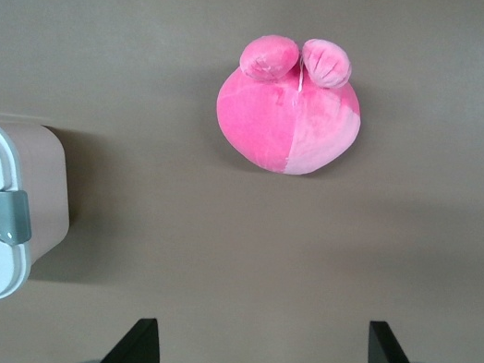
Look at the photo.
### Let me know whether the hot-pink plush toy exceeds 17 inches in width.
No

